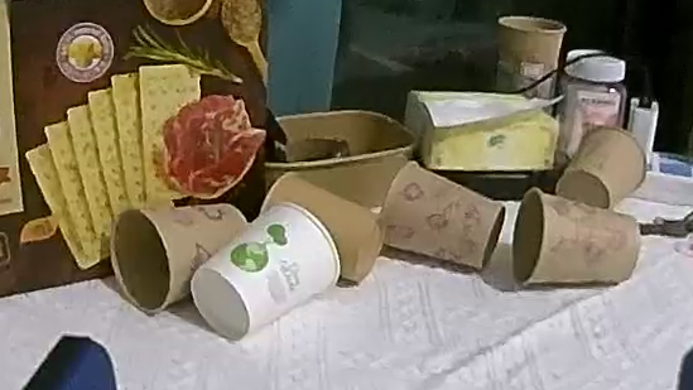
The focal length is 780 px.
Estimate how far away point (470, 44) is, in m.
1.540
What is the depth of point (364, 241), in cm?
56.9
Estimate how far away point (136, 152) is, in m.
0.541
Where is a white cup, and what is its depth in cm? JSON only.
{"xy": [279, 264], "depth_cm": 50.0}
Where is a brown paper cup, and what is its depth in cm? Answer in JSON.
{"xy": [567, 241], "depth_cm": 55.7}
